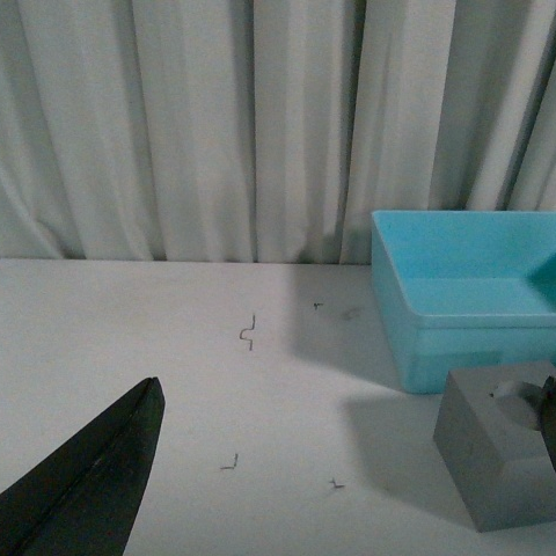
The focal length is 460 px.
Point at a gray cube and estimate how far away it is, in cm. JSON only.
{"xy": [489, 440], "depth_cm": 31.2}
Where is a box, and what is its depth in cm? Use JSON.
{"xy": [478, 289], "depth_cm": 62.5}
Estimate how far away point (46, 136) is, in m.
0.577
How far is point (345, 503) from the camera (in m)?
0.358
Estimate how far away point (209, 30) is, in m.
0.496
